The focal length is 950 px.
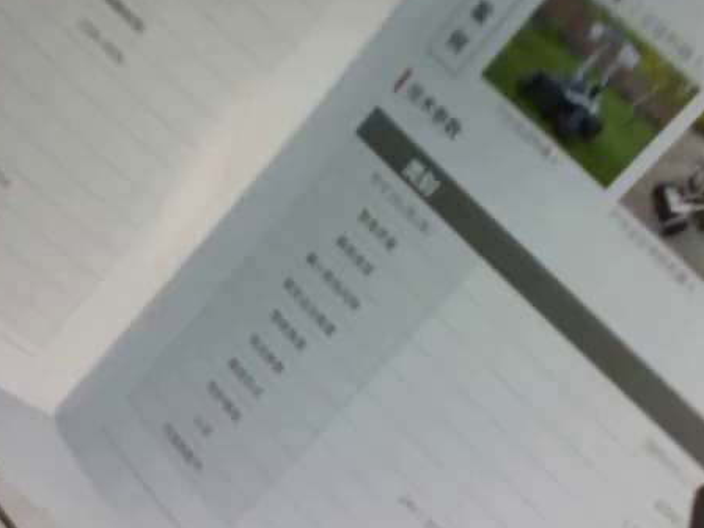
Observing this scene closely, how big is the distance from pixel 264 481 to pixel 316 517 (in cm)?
1.5

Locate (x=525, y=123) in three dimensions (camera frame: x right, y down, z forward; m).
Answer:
(0.038, -0.030, 0.207)

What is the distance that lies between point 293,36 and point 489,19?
4.4cm

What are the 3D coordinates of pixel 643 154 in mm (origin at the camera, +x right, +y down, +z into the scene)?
(61, -23, 199)

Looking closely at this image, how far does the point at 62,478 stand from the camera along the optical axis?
25.6 cm

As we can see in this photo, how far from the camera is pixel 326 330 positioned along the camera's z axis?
0.727ft

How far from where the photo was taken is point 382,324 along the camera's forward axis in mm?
217

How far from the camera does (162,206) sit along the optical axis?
22.7cm

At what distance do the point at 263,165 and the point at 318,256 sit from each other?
0.025m

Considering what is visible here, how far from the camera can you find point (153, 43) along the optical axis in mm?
223

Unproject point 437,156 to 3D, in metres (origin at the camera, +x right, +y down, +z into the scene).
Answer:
(0.019, -0.024, 0.213)

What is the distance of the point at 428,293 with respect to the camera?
8.40 inches

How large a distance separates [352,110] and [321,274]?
3.8 centimetres

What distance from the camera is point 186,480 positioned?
0.235 meters

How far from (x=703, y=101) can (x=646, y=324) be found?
1.86 inches

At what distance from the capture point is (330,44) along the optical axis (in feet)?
0.714

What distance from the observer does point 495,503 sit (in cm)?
21.0

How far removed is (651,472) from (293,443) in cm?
8.1
